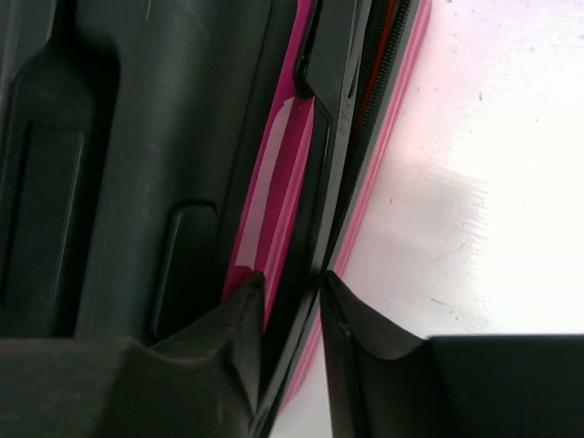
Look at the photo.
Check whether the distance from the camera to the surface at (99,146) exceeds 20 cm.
No.
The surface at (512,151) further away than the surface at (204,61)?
Yes.
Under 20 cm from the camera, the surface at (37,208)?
Yes.
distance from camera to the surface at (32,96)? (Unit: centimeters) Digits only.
10.2
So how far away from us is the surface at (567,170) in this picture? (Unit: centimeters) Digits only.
22.7
